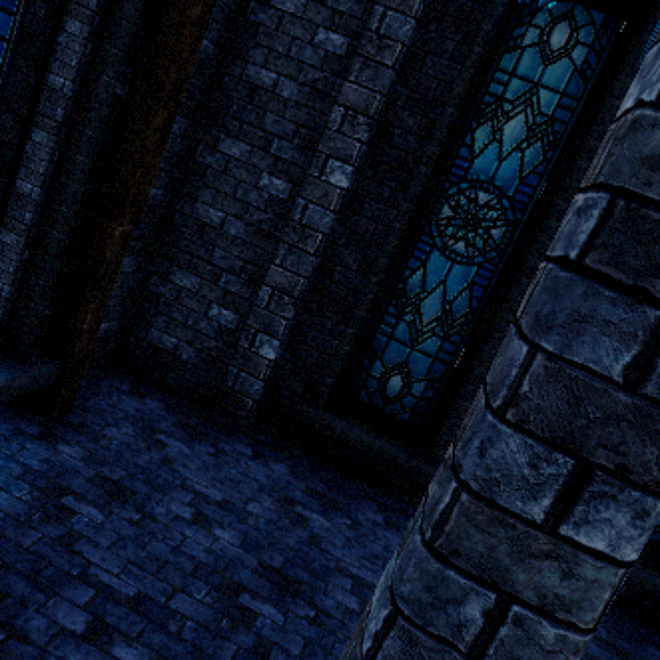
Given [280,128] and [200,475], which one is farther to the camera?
[280,128]

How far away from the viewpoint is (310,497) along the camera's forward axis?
6.26 meters

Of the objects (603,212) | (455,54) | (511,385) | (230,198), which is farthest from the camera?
(230,198)

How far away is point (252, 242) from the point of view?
6708 mm

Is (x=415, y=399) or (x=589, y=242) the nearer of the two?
(x=589, y=242)

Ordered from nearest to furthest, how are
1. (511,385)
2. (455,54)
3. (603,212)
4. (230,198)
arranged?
(603,212) → (511,385) → (455,54) → (230,198)

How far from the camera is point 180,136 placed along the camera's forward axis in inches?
251

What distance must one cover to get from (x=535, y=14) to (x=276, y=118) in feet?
8.89

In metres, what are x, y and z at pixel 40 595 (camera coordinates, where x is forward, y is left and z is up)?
(3.80, 1.74, -1.59)

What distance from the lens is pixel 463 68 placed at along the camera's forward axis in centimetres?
609

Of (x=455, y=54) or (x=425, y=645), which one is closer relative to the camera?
(x=425, y=645)

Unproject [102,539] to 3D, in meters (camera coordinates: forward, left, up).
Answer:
(4.47, 1.61, -1.47)

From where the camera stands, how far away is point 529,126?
251 inches

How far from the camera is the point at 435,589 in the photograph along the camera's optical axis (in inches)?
67.2

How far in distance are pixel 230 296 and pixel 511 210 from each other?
3062mm

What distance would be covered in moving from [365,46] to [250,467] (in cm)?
424

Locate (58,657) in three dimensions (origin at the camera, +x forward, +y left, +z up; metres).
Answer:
(3.47, 1.49, -1.78)

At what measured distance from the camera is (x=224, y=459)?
20.5 ft

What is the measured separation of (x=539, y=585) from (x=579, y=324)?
67 cm

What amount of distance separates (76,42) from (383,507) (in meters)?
5.07

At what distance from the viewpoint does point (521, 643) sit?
1.67 meters

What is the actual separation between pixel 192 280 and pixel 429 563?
5.61 meters

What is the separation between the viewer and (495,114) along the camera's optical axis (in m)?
6.43
